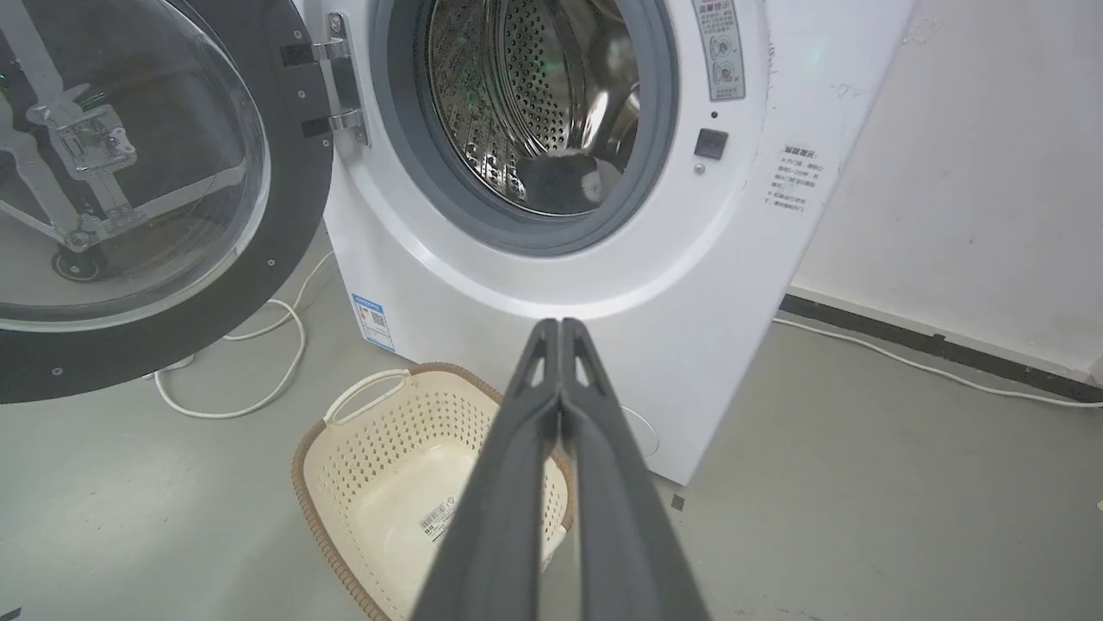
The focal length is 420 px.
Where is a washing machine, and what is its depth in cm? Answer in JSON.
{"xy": [489, 310], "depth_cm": 57.3}
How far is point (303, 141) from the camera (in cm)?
46.2
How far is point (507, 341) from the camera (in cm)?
59.2
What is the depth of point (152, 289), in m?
0.362
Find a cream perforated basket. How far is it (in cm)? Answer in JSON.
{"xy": [345, 448], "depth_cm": 53.9}
